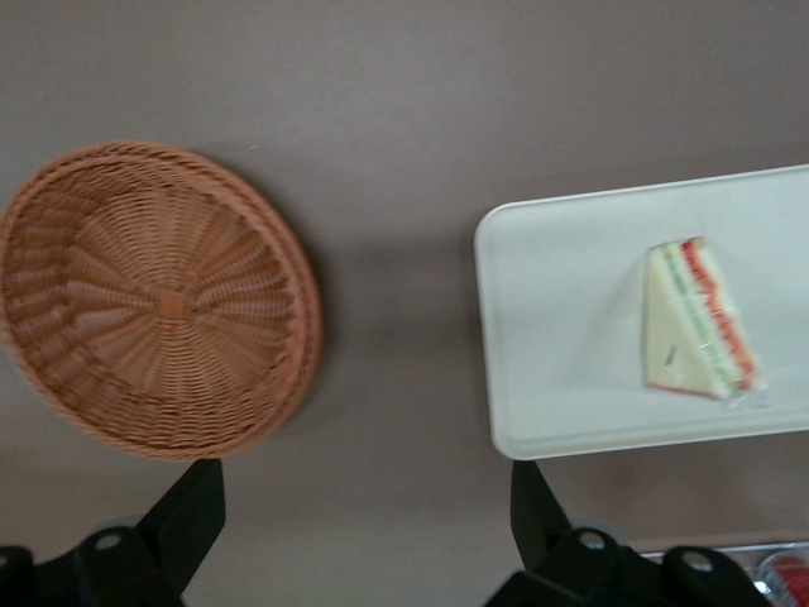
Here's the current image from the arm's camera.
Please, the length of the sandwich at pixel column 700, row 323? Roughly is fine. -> 140 mm
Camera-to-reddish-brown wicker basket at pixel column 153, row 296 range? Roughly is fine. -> 470 mm
